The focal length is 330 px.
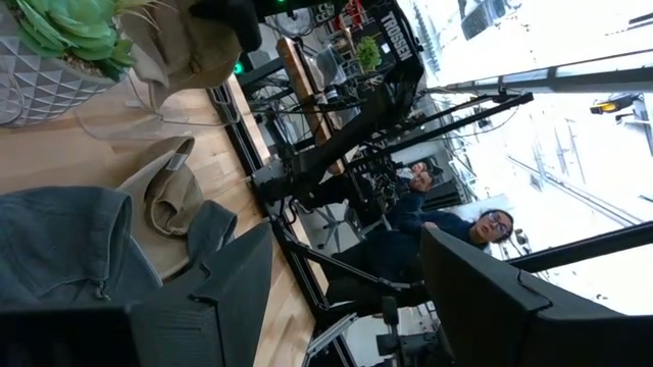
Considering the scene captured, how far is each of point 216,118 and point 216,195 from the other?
0.20 metres

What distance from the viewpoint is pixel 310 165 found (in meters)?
0.75

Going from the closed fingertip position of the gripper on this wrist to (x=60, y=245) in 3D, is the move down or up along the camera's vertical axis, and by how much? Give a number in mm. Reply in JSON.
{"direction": "down", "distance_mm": 41}

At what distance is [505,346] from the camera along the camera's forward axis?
0.07 meters

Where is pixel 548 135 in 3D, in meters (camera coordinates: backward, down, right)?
(-3.843, -0.611, 2.576)

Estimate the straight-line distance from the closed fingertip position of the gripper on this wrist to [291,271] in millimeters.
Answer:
743

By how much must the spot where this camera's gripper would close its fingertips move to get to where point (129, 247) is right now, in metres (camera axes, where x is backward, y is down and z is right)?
(-0.250, 0.047, -0.229)

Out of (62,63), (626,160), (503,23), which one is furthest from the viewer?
(503,23)

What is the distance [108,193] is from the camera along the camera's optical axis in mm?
355

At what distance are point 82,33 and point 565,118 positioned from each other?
4.35 m

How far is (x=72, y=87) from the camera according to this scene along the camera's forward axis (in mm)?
311

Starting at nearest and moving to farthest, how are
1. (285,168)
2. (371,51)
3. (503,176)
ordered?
(285,168) → (371,51) → (503,176)

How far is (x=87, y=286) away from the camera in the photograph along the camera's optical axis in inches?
13.33

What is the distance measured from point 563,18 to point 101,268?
3.72 metres

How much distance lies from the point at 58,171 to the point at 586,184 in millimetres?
4428

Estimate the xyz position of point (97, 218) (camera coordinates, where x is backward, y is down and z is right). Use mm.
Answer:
(-343, 33, -243)

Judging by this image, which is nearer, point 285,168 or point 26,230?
point 26,230

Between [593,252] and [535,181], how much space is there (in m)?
4.05

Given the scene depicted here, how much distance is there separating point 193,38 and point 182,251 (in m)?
0.30

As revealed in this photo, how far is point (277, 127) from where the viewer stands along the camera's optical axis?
7.434ft

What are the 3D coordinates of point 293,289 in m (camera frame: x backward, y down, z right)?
(-0.800, 0.247, -0.086)

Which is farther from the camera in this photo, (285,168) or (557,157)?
(557,157)

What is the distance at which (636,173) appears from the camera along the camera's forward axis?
9.405ft

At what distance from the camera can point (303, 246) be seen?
0.82 m

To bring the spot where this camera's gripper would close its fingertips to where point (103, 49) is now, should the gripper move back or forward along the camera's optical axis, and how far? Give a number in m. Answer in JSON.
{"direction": "forward", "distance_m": 0.196}

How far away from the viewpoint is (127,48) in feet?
1.12

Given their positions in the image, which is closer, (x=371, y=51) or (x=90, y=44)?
(x=90, y=44)
